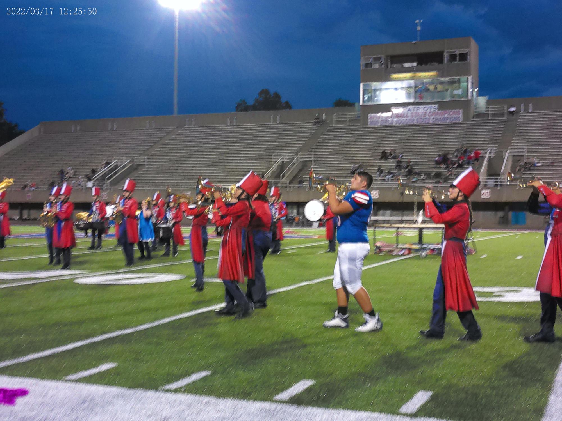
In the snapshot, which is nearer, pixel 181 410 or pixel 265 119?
pixel 181 410

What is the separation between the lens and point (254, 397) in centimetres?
392

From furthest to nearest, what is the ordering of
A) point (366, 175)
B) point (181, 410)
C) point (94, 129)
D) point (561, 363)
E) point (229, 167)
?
point (94, 129)
point (229, 167)
point (366, 175)
point (561, 363)
point (181, 410)

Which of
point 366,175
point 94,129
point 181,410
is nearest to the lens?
point 181,410

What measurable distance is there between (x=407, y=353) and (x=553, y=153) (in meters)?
31.2

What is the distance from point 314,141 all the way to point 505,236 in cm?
1957

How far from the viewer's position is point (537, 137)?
35000mm

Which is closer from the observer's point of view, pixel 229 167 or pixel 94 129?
pixel 229 167

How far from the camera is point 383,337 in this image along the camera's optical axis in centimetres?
574

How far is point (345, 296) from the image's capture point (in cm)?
608

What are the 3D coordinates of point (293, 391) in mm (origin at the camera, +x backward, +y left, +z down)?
(-4035, -80, 1203)

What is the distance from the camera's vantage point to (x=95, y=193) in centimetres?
1574

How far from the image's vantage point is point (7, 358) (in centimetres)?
494

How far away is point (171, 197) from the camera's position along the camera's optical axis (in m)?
15.9

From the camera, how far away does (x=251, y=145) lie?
135 ft

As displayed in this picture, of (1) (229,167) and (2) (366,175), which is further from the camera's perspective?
(1) (229,167)

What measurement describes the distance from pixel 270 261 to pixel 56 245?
4359 millimetres

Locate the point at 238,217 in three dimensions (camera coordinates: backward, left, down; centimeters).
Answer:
(-666, 47, 8)

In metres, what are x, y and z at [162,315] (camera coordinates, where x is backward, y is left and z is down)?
(-6.82, 1.33, 1.18)

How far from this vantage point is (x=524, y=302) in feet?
25.4

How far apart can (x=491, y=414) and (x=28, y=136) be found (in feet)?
171

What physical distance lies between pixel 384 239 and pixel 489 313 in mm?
13059

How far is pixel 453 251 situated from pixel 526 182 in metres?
1.02
